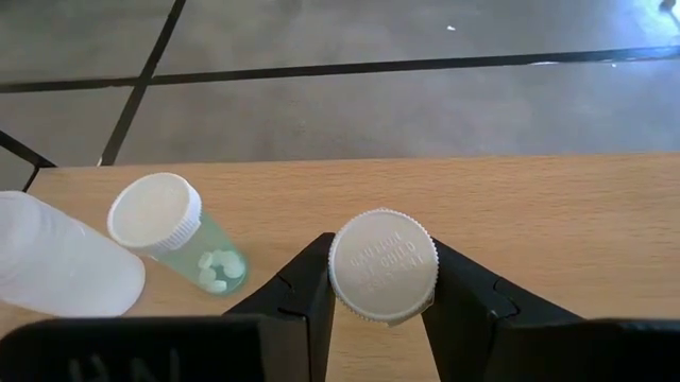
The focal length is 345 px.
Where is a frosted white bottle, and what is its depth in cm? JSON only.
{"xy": [53, 270], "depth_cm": 11.7}
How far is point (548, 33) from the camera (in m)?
1.749
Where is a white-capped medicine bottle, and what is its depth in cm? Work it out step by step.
Pixel: (384, 264)
Edges: (370, 319), (397, 211)
Size in the image = √((397 - 370)² + (319 - 211)²) = 111 px
Real size ≈ 2.7 cm
Distance from the camera = focal length × real size / size in the image = 345 × 2.7 / 111 = 8.4 cm
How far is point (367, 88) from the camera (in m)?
1.627
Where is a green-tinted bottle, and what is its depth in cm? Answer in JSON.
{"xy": [174, 229], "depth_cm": 10.1}
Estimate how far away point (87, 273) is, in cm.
13.1
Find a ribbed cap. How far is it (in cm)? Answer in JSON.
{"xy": [340, 278], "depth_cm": 8.3}
